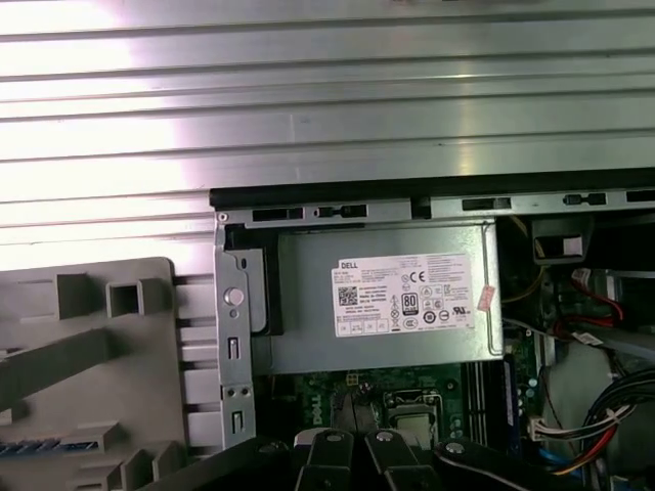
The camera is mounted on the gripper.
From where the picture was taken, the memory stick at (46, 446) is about 0.35 m away.
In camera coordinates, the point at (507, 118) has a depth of 0.39 m.
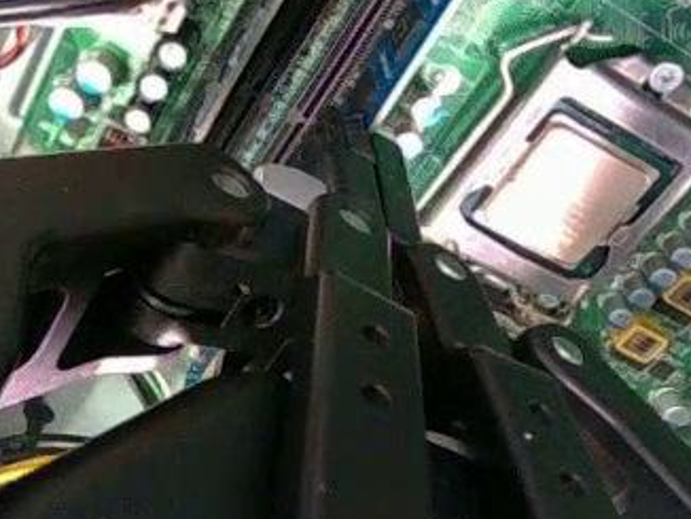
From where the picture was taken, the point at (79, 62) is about 0.18 m away.
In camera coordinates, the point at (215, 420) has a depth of 0.08 m.
